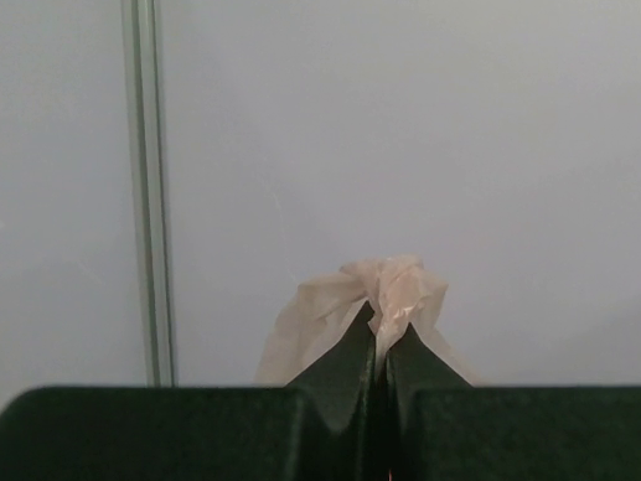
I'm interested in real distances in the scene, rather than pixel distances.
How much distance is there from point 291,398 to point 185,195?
667 millimetres

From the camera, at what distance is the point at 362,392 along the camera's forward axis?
8.2 cm

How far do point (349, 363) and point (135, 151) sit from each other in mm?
619

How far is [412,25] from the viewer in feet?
1.889

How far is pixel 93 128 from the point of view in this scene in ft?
1.963

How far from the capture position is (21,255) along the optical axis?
0.518 meters

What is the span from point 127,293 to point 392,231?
1.084 ft

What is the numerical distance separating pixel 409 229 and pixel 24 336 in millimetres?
405

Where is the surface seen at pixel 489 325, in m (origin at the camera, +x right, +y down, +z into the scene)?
(0.210, 0.106, 0.644)

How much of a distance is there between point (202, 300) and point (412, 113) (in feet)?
1.178

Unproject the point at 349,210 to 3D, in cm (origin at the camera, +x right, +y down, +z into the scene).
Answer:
(3.6, -3.7, 64.4)

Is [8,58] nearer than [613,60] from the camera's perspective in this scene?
Yes

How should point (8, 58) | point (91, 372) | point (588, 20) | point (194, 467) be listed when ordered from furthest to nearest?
1. point (91, 372)
2. point (588, 20)
3. point (8, 58)
4. point (194, 467)

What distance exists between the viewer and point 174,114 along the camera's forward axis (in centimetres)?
65.6

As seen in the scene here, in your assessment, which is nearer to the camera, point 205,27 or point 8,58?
point 8,58

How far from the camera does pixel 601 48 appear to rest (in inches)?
21.25

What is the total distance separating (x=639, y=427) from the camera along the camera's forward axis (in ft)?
0.100

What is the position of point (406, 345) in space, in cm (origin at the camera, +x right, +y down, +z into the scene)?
(1.7, 2.1, 10.5)

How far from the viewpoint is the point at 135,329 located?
70.3cm

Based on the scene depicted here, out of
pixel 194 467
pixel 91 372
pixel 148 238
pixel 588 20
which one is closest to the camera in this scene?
pixel 194 467

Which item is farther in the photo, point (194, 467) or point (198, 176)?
point (198, 176)

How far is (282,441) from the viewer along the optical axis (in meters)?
0.035

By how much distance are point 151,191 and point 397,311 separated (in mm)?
605
